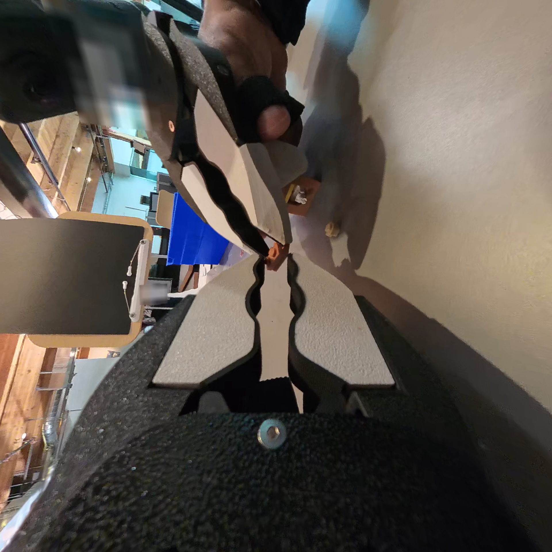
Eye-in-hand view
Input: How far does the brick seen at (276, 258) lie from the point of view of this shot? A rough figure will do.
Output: Looks like 13cm.
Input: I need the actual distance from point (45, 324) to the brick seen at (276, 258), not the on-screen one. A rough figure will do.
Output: Roughly 69cm in a straight line.
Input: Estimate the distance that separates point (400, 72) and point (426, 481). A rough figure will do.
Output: That's roughly 19cm.
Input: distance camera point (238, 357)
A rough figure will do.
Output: That's 7cm.
